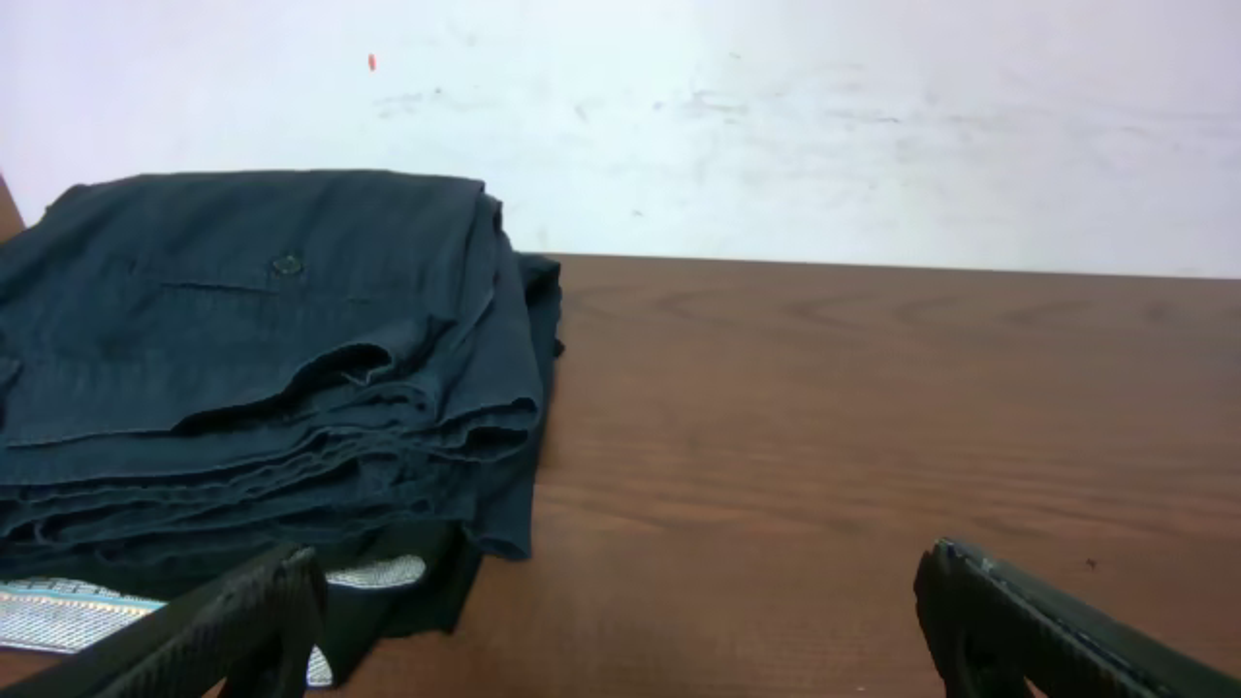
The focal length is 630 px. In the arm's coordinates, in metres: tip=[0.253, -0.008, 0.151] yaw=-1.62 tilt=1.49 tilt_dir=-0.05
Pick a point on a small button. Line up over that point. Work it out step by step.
Small button: at (286, 264)
Going straight down, the gripper lands: below the image
Gap right in the image ≈ -0.175 m
Gap up in the image ≈ 0.241 m
Image right, in the arm's axes = (cos(yaw), sin(yaw)) = (cos(-1.62), sin(-1.62)) = (-0.049, -0.999)
Image up, in the arm's axes = (-sin(yaw), cos(yaw)) = (0.999, -0.049)
Move = gap right * image right + gap up * image up = -0.175 * (-0.049, -0.999) + 0.241 * (0.999, -0.049) = (0.249, 0.163) m
New position = tip + move = (0.253, -0.008) + (0.249, 0.163) = (0.502, 0.155) m
Distance to move = sqrt(0.249^2 + 0.163^2) = 0.298 m
Already lined up (within 0.02 m)? 0.298 >= 0.02, so no
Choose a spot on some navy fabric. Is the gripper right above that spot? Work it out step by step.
Navy fabric: at (278, 328)
Going straight down, the gripper lands: below the image
Gap right in the image ≈ -0.162 m
Gap up in the image ≈ 0.199 m
Image right, in the arm's axes = (cos(yaw), sin(yaw)) = (cos(-1.62), sin(-1.62)) = (-0.049, -0.999)
Image up, in the arm's axes = (-sin(yaw), cos(yaw)) = (0.999, -0.049)
Move = gap right * image right + gap up * image up = -0.162 * (-0.049, -0.999) + 0.199 * (0.999, -0.049) = (0.207, 0.152) m
New position = tip + move = (0.253, -0.008) + (0.207, 0.152) = (0.460, 0.144) m
Distance to move = sqrt(0.207^2 + 0.152^2) = 0.257 m
Lined up (within 0.02 m)? 0.257 >= 0.02, so no
